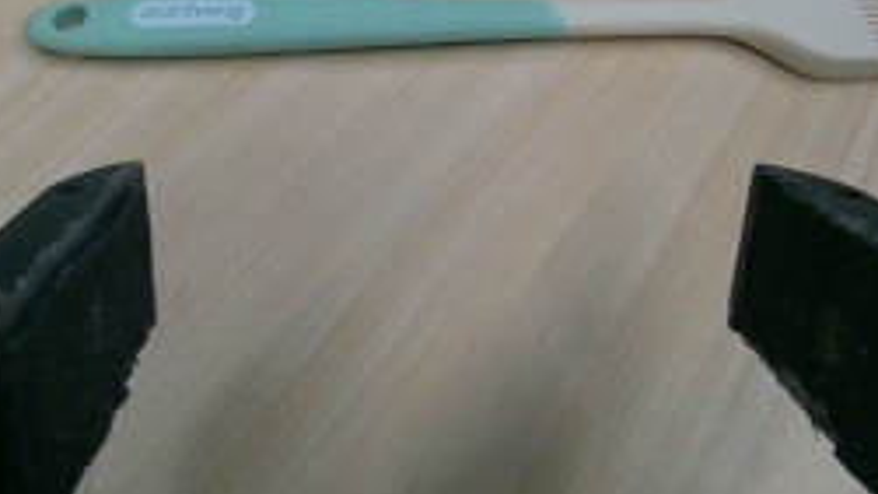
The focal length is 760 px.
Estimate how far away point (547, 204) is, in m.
0.145
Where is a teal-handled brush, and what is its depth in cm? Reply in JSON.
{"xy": [844, 15], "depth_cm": 16.4}
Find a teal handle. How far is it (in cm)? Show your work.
Location: (124, 26)
Endpoints: (29, 24), (564, 24)
Size in pixels = 564 - 29 = 535 px
Actual size ~ 10.9 cm
Distance from the camera = focal length * actual size / size in pixels = 760 * 10.9 / 535 = 15.5 cm
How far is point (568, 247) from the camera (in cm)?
14.0
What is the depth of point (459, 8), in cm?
15.9
